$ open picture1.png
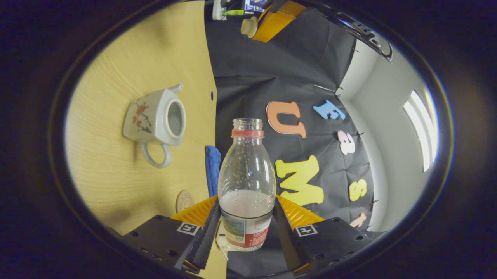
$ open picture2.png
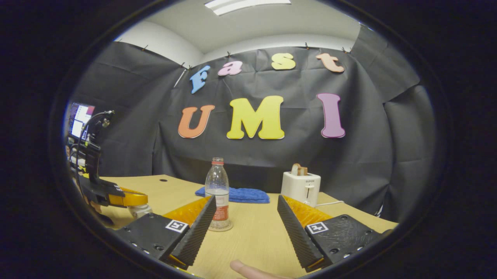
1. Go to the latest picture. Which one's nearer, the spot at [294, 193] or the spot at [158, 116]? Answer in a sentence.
Measured from the camera, the closer of the spot at [294, 193] and the spot at [158, 116] is the spot at [294, 193].
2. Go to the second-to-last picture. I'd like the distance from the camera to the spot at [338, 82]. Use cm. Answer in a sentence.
Seen from the camera, the spot at [338, 82] lies at a depth of 113.6 cm.
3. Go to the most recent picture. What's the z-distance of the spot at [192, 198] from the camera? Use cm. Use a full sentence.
The distance from the camera to the spot at [192, 198] comes out to 46.7 cm.
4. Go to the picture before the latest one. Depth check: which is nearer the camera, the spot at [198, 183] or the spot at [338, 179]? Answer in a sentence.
Looking at the spot at [198, 183] and the spot at [338, 179], the camera sits closer to the spot at [198, 183].
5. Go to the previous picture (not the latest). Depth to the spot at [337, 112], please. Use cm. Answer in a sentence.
Looking through the camera, the spot at [337, 112] is about 104.3 cm away.
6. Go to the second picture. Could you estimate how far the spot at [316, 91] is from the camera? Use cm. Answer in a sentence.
The estimated depth of the spot at [316, 91] from the camera is 64.3 cm.
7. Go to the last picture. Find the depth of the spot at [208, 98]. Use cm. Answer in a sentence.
The image puts the spot at [208, 98] at a depth of 93.5 cm.
